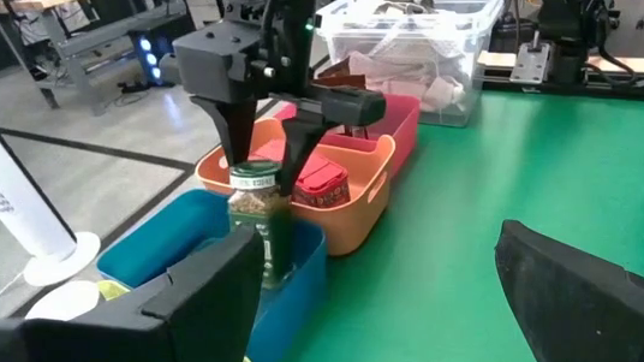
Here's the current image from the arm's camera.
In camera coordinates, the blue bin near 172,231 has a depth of 444 mm.
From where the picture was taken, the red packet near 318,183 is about 396 mm away.
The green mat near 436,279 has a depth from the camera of 382 mm.
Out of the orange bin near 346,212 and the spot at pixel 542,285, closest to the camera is the spot at pixel 542,285.
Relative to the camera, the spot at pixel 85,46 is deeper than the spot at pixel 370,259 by 3272 mm.
